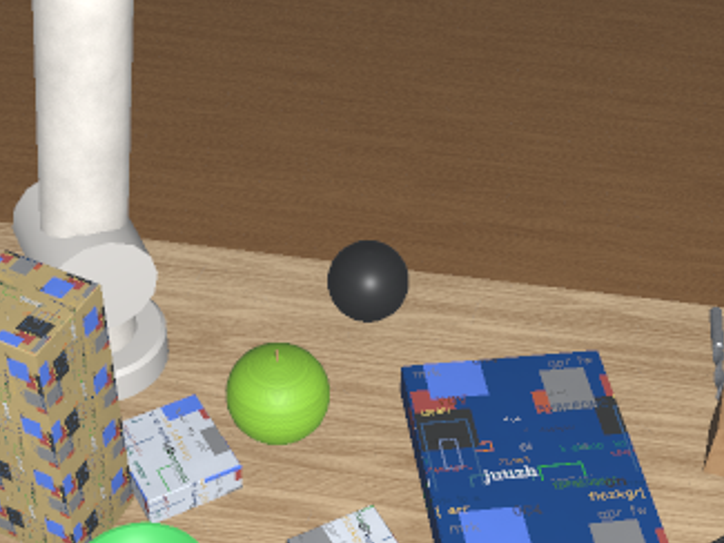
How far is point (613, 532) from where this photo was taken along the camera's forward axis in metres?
0.96

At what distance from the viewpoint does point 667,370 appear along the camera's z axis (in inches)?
44.24

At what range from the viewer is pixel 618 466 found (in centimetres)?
100.6

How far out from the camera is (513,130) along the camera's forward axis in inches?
96.79

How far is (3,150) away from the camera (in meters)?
2.36

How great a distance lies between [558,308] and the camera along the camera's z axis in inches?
46.32

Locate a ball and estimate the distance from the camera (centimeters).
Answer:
(368, 281), 110.7 centimeters
